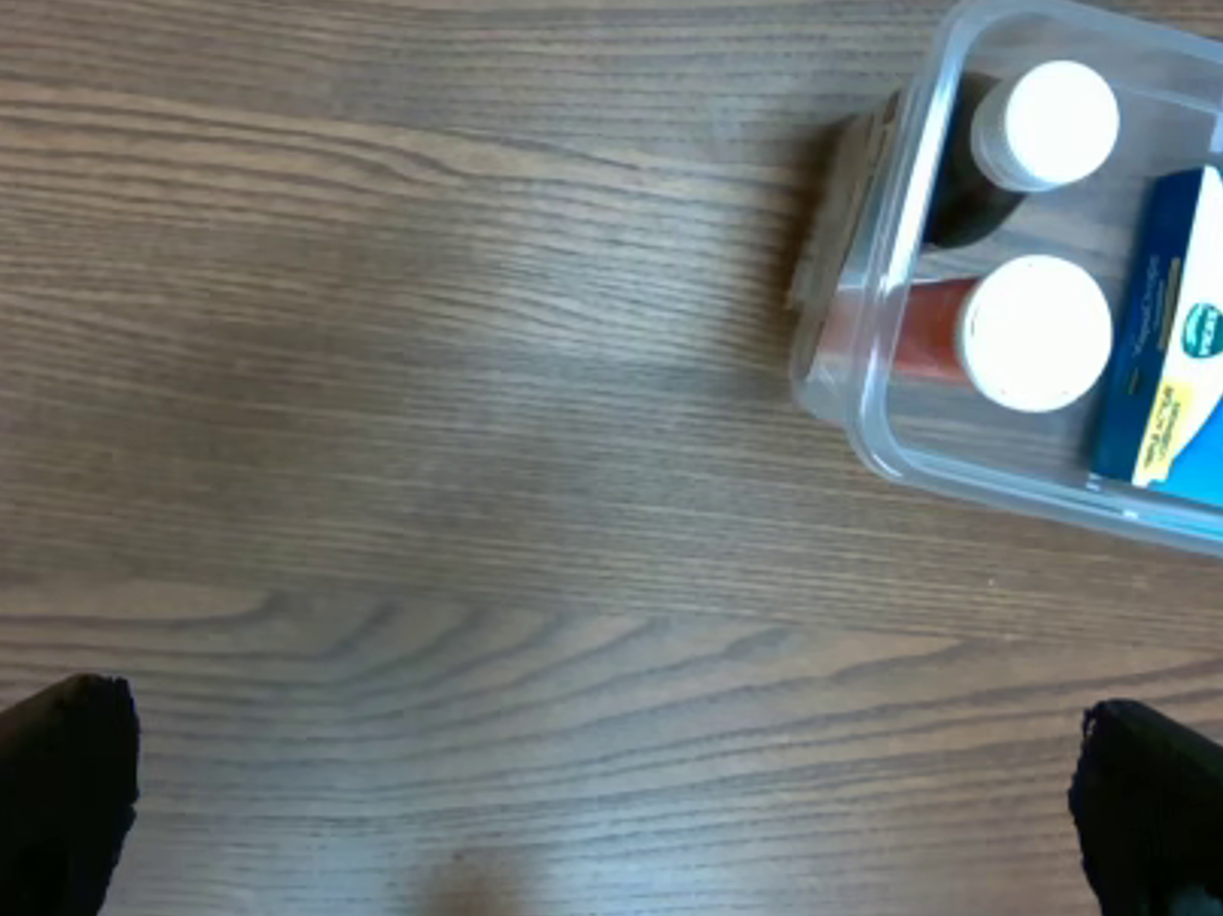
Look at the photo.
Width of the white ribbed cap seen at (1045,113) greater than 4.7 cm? Nope
